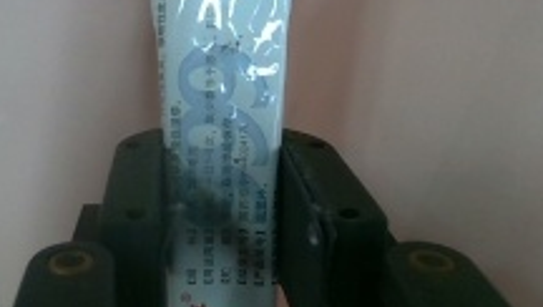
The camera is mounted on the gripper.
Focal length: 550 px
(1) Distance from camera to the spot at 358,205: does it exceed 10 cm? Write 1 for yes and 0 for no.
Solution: 0
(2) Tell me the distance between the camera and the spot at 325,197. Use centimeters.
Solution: Approximately 8.3 cm
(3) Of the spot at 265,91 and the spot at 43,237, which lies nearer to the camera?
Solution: The spot at 265,91
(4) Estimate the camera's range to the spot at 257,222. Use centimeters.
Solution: Approximately 9.7 cm
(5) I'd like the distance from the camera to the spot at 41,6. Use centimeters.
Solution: Approximately 14.9 cm
